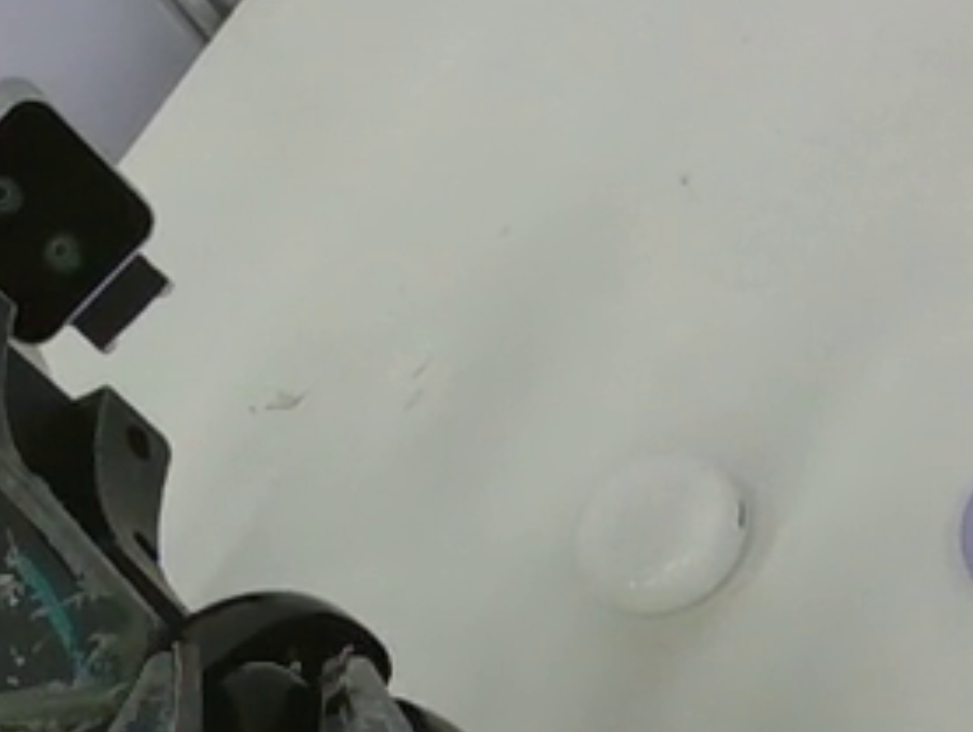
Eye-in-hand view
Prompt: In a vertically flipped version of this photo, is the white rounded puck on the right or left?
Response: right

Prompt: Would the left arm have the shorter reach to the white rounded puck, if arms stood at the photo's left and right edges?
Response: no

